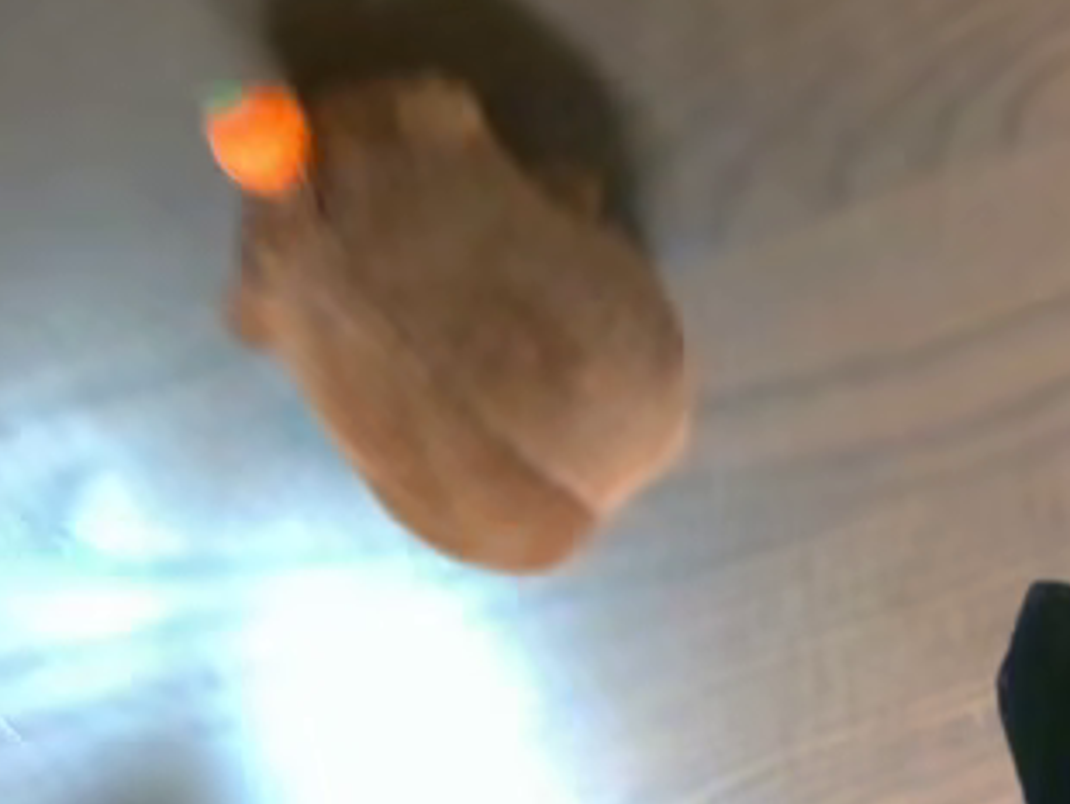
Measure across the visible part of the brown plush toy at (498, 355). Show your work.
Actual size ≈ 11.4 cm
Edges: (268, 87), (623, 501)
Apparent size = √((623 − 268)² + (501 − 87)²) = 545 px
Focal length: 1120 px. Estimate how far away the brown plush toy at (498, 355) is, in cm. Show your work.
Depth = focal length × actual size ÷ apparent size = 1120 × 11.4 ÷ 545 = 23.4 cm
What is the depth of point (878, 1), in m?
0.288
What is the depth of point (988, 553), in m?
0.337
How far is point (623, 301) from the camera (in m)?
0.235
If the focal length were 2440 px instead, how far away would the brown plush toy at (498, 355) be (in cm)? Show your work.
Depth = focal length × actual size ÷ apparent size = 2440 × 11.4 ÷ 545 = 51.0 cm
